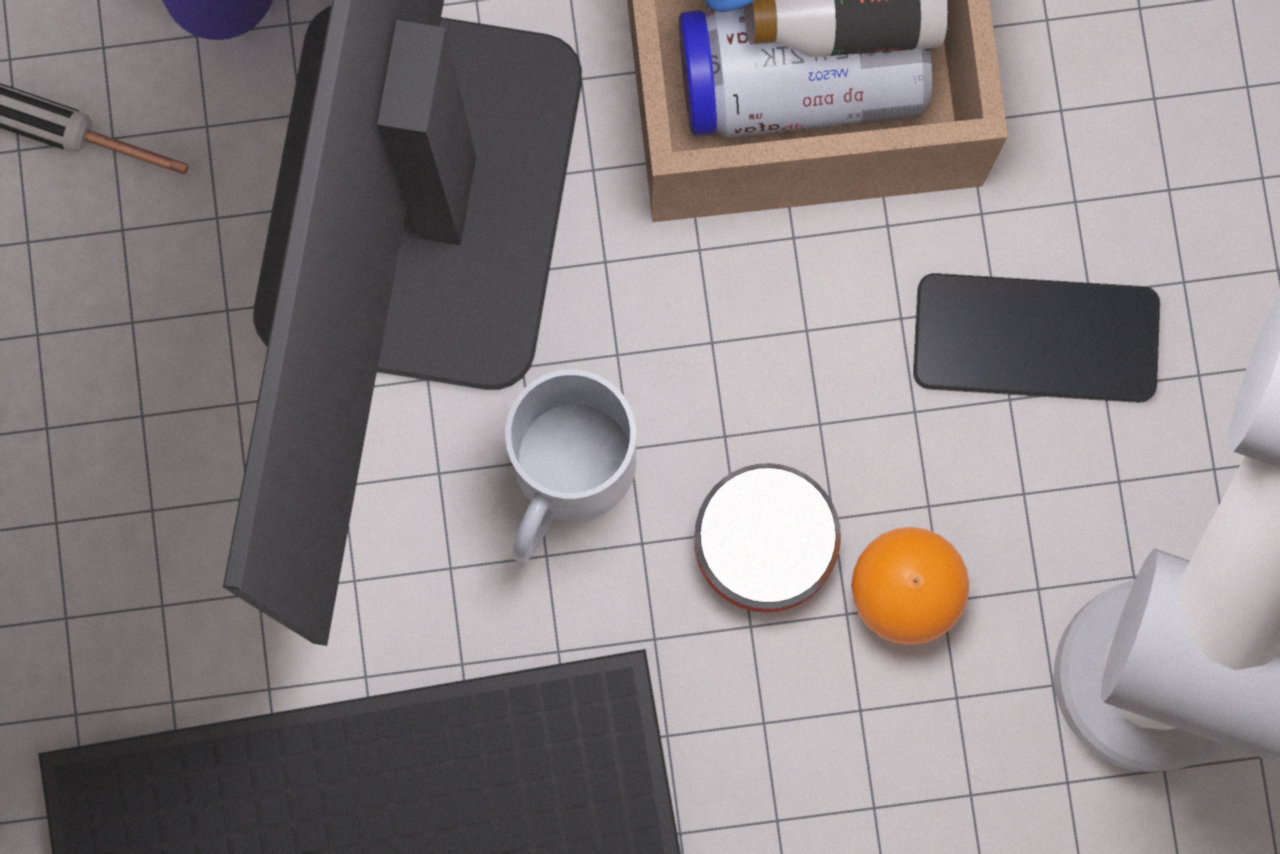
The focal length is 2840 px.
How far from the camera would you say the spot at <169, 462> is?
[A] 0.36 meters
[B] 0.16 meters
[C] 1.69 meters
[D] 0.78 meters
C
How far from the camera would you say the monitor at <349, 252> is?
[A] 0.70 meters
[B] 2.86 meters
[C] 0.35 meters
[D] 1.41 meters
D
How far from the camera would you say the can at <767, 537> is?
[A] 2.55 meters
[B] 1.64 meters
B
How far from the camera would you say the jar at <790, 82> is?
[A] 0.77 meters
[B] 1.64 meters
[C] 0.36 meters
B
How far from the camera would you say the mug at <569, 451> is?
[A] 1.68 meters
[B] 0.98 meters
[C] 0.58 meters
A
